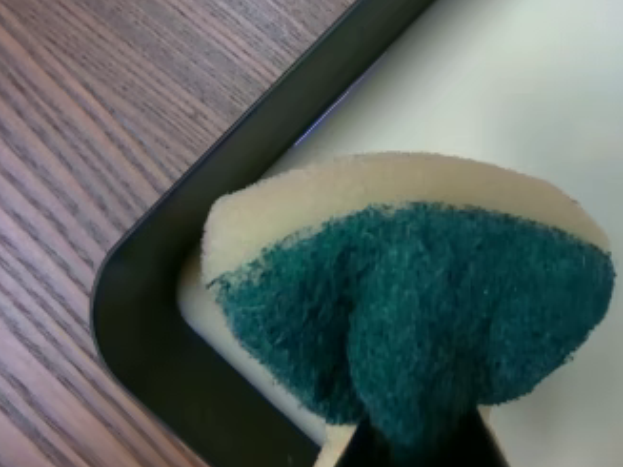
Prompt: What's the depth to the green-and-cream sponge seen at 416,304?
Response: about 79 millimetres

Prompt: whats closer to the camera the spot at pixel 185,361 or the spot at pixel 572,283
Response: the spot at pixel 572,283

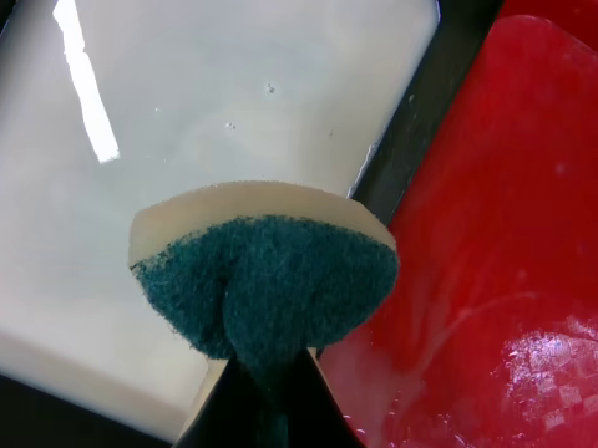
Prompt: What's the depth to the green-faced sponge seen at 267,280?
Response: about 80 millimetres

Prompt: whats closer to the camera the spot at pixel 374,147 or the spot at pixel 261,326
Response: the spot at pixel 261,326

